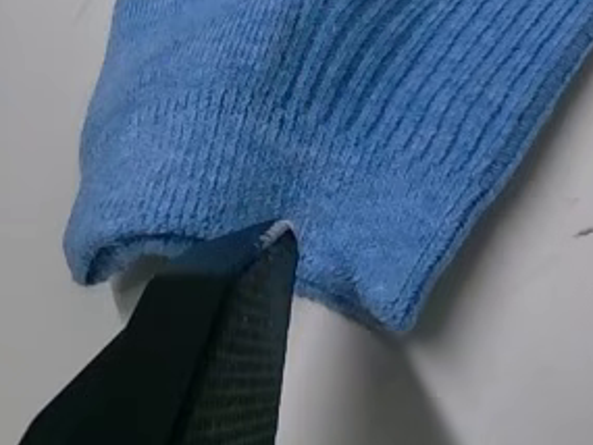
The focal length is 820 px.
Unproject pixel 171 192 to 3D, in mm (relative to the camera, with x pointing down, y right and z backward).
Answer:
(-5, -18, -127)

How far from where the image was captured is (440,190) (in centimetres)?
10.9

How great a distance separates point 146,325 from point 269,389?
0.088 feet

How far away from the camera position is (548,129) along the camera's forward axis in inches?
4.29

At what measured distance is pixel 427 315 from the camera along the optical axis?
108 mm

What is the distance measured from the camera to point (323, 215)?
12.2cm

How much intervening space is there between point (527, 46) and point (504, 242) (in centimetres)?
2.8

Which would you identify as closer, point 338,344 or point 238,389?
point 238,389

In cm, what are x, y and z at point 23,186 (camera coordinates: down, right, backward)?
(-0.7, -4.6, -14.9)

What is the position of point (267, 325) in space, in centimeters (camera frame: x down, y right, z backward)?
(1.2, -0.3, -9.9)

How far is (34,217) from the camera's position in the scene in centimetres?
14.4

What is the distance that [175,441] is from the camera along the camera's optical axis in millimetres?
64

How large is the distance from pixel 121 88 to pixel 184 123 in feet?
0.071

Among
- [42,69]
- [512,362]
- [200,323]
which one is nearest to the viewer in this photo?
[200,323]

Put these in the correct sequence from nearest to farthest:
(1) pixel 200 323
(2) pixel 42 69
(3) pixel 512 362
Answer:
(1) pixel 200 323 < (3) pixel 512 362 < (2) pixel 42 69

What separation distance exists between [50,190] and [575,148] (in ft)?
0.287

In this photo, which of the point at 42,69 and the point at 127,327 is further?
the point at 42,69

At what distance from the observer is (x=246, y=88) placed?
118 mm

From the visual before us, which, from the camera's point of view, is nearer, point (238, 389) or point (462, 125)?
point (238, 389)

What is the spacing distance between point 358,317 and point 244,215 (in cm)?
2.5

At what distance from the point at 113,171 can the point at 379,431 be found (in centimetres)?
5.8

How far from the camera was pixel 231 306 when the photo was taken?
0.079 m

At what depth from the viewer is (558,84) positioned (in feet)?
0.349
